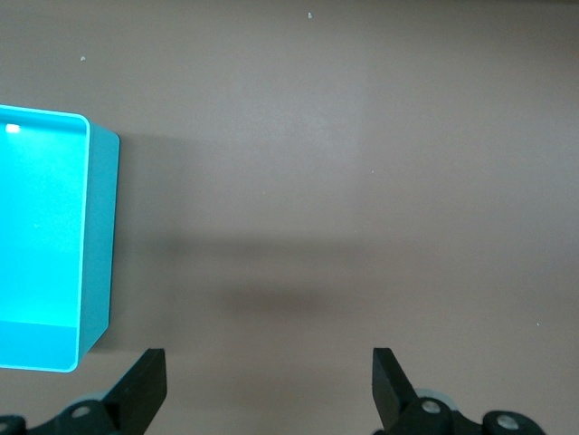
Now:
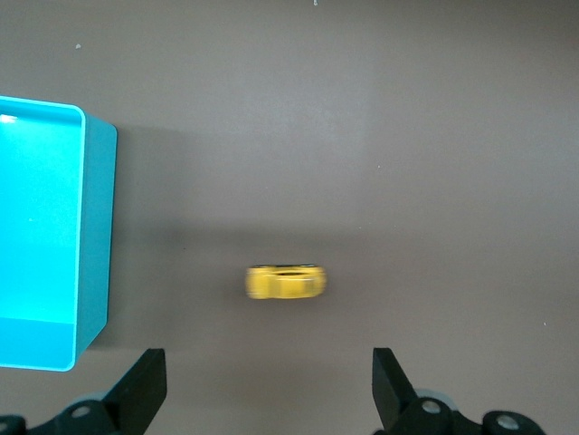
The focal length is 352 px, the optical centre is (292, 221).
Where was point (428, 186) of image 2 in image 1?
[422, 190]
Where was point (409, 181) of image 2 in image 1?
[403, 186]
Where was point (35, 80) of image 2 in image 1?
[41, 90]
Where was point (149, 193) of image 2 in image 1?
[150, 199]
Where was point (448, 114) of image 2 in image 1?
[440, 121]
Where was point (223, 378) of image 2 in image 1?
[223, 380]
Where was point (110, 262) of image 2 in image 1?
[112, 266]
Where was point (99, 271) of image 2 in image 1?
[101, 275]
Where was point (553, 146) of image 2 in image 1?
[543, 151]
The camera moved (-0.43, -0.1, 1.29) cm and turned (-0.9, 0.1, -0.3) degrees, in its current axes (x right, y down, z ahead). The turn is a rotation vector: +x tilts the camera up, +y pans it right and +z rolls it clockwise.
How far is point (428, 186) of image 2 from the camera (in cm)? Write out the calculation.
Match in image 1: (422, 190)
Lens distortion: small
Corrected for the turn = (422, 190) rotated by (0.9, -0.1, 0.3) degrees = (422, 185)
Shift in x = 422 − 428 = -6 px, too small to triangulate
Depth ≈ 50.3 cm
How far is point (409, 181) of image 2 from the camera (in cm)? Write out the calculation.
Match in image 1: (403, 186)
Lens distortion: small
Corrected for the turn = (403, 186) rotated by (0.9, -0.1, 0.3) degrees = (403, 181)
Shift in x = 403 − 409 = -6 px, too small to triangulate
Depth ≈ 50.1 cm
